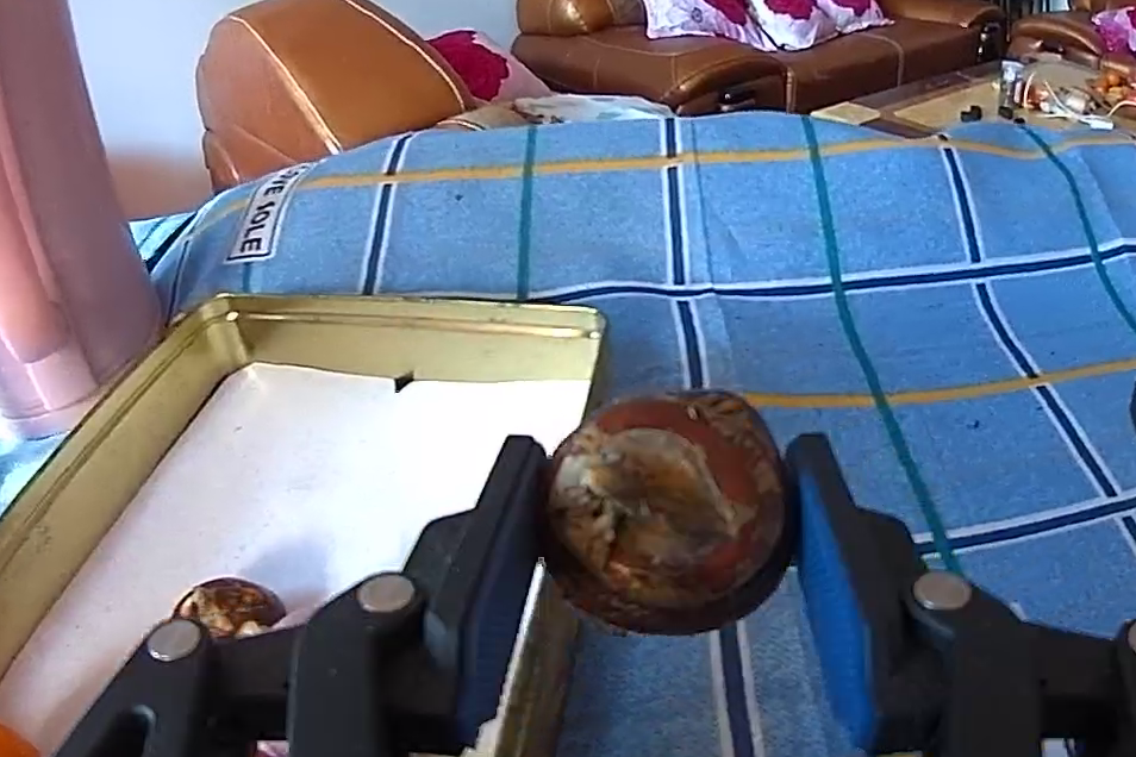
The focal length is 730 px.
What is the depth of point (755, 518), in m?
0.101
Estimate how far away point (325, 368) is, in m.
0.305
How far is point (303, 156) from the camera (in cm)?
116.5
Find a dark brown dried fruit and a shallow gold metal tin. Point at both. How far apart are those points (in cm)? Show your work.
Dark brown dried fruit: at (669, 512), depth: about 10.0 cm
Shallow gold metal tin: at (153, 421), depth: about 24.8 cm
Difference across the image: about 21.9 cm
Depth difference = 24.8 - 10.0 = 14.8 cm
Total distance = sqrt(difference across the image^2 + depth difference^2) = sqrt(21.9^2 + 14.8^2) = 26.4 cm
